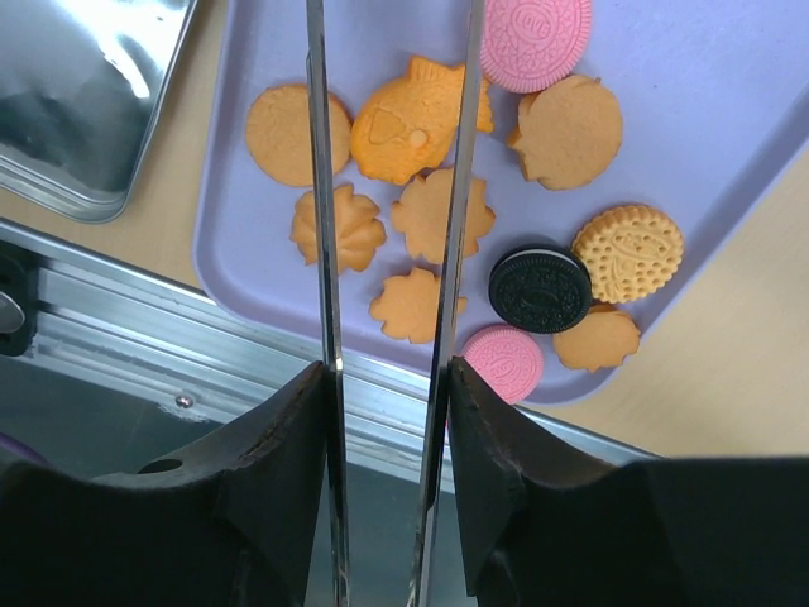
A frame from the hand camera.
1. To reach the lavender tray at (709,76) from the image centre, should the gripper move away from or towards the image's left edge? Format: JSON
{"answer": "away from"}
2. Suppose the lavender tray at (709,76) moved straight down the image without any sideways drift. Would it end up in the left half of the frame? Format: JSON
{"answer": "no"}
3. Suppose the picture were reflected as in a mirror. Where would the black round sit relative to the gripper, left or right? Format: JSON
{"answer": "left"}
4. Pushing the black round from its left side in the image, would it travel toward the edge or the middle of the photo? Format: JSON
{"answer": "the edge"}
